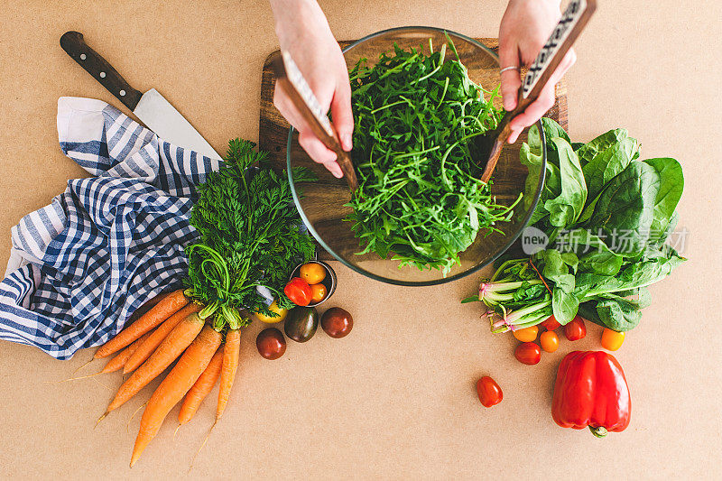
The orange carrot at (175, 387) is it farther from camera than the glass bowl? Yep.
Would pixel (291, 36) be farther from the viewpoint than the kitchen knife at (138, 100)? Nope.
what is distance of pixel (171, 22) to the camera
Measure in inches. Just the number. 25.5
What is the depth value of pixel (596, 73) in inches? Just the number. 24.8
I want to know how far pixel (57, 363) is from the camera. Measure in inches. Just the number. 25.1
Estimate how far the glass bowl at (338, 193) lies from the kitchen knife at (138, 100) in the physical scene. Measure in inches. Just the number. 11.2
